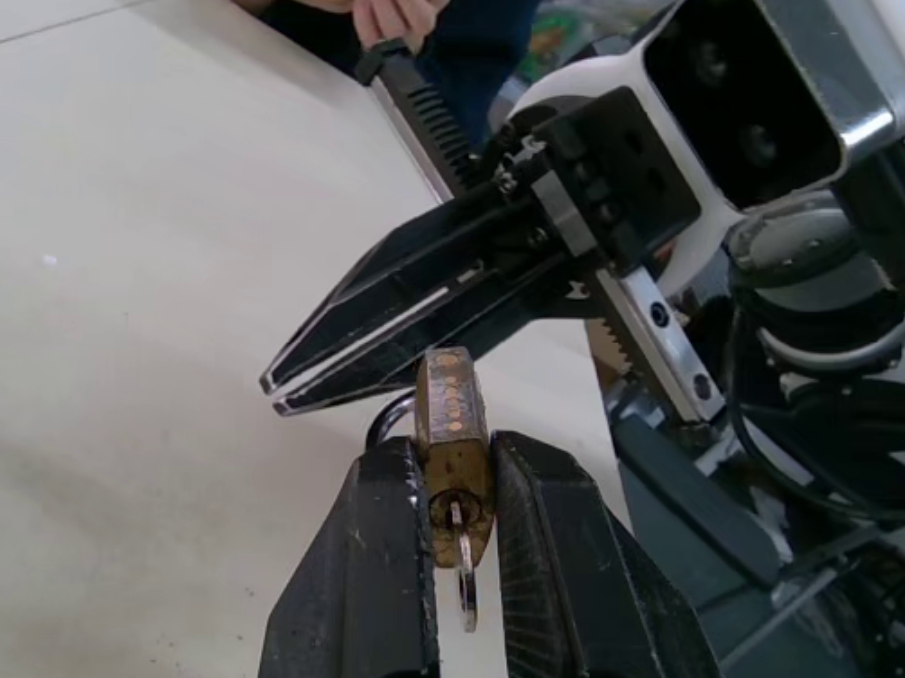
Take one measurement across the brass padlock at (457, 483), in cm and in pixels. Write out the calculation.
Physical size ≈ 3.5 cm
Edge pixels: (443, 348), (468, 577)
Size in the image = √((468 − 443)² + (577 − 348)²) = 230 px
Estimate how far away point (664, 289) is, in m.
0.161
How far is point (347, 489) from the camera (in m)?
0.081
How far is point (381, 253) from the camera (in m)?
0.133
